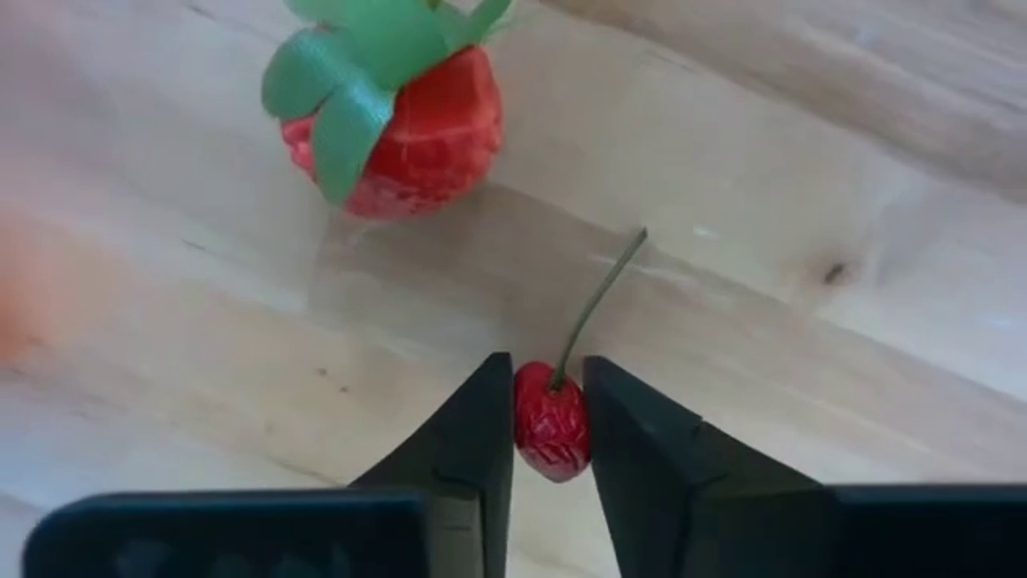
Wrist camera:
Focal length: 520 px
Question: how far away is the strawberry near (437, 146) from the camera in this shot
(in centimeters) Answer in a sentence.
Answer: Relative to the camera, the strawberry near (437, 146) sits at a depth of 6.8 centimeters.

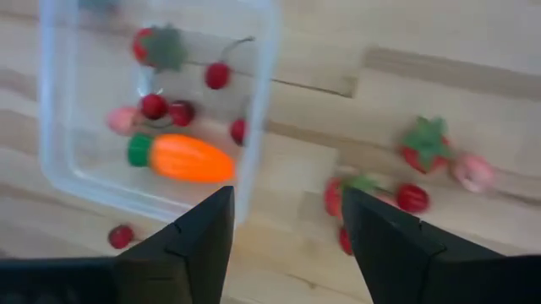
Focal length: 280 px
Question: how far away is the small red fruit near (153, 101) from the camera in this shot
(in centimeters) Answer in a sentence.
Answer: Relative to the camera, the small red fruit near (153, 101) sits at a depth of 23.7 centimeters.

